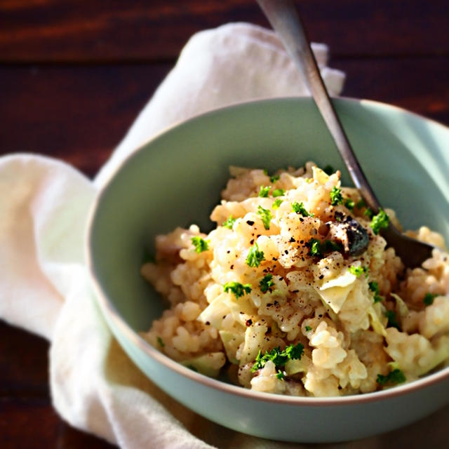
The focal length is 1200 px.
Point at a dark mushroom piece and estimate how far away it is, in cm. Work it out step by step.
Pixel: (349, 233)
Edge pixels: (335, 212), (364, 250)
Span in pixels = sqrt((364 - 335)**2 + (250 - 212)**2) = 48 px
Actual span ~ 1.9 cm
Depth = focal length * actual span / span in pixels = 1200 * 1.9 / 48 = 47.5 cm
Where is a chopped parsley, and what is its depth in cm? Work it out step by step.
Pixel: (278, 356)
Edge pixels: (252, 365), (303, 349)
Span in pixels = sqrt((303 - 252)**2 + (365 - 349)**2) = 53 px
Actual span ~ 2.0 cm
Depth = focal length * actual span / span in pixels = 1200 * 2.0 / 53 = 45.3 cm
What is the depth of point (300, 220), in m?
0.468
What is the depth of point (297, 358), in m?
0.464
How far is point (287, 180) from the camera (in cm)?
52.5
